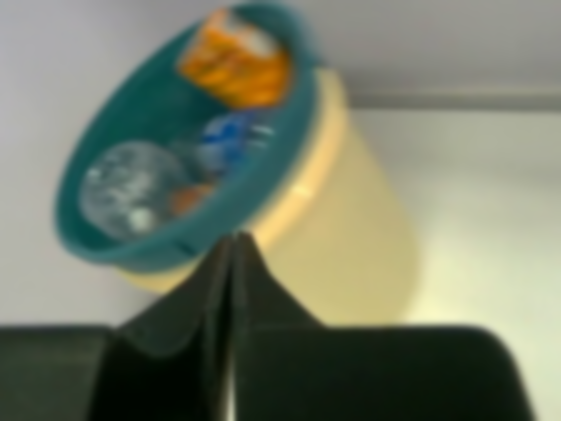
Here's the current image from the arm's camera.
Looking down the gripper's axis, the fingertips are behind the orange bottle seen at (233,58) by 23.6 centimetres.
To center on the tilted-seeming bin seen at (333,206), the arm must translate right.
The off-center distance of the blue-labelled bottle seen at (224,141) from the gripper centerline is 1.7 centimetres to the left.
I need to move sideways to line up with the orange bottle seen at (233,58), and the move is 0.9 centimetres to the left.
